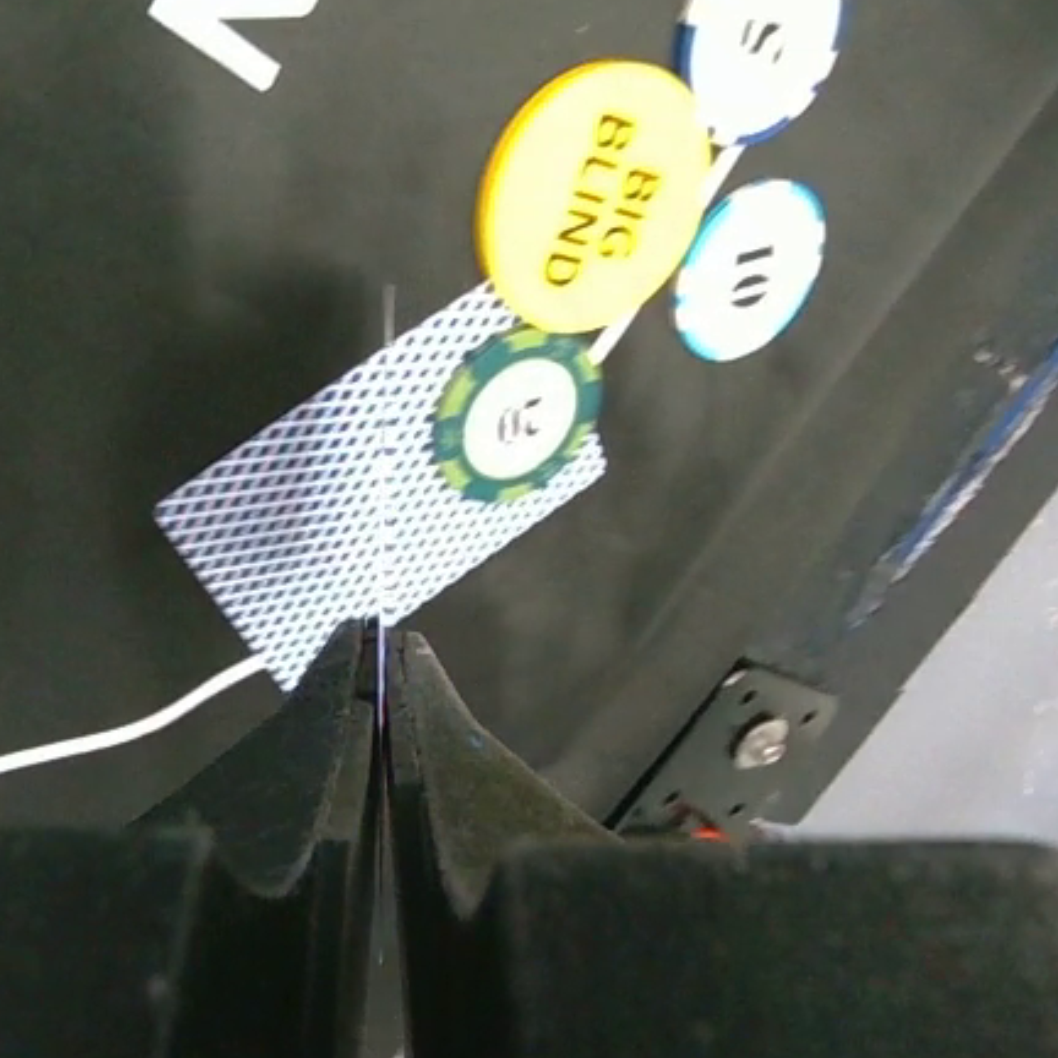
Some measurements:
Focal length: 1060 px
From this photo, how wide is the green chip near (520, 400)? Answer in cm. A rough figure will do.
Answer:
4
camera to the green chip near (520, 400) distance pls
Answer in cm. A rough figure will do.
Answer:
22
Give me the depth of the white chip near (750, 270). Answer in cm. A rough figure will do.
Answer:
23
